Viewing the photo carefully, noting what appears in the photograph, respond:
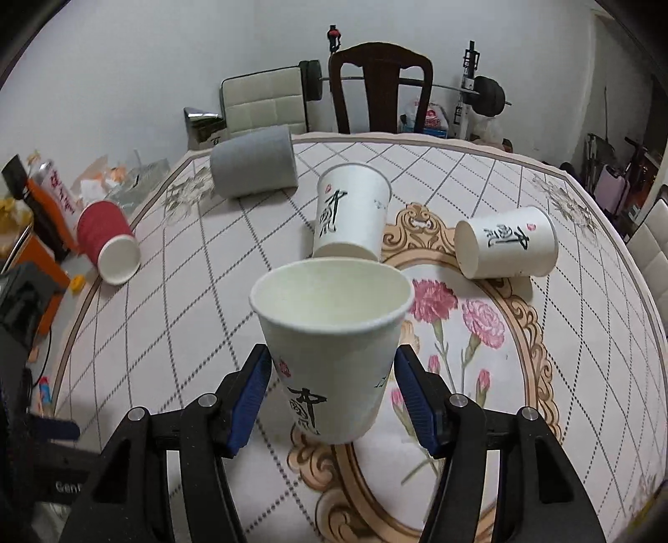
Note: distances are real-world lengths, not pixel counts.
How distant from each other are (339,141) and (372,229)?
12.06 inches

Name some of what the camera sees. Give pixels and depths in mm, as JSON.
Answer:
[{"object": "table", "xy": [175, 334], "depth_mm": 201}, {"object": "white paper cup", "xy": [332, 338], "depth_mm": 83}]

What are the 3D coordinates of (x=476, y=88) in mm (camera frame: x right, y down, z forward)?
(1039, -1397, 1219)

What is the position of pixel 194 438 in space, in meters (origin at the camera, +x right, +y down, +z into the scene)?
(-0.037, 0.042, 0.054)

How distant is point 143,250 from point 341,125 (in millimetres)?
919

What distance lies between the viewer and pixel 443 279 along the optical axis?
0.221 meters

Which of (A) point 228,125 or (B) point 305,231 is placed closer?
(B) point 305,231

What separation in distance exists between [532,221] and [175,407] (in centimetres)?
34.0

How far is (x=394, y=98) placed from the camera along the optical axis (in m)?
0.819

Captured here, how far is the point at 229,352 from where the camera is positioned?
0.190 m

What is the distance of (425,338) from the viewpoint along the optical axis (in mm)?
188

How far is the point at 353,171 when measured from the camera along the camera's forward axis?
212 mm

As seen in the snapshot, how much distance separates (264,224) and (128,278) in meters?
0.189

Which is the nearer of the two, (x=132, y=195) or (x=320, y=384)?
(x=320, y=384)

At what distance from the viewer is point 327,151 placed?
1.278ft

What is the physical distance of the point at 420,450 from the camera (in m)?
0.138

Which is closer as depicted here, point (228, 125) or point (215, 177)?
point (215, 177)

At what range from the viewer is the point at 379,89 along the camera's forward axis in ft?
2.616
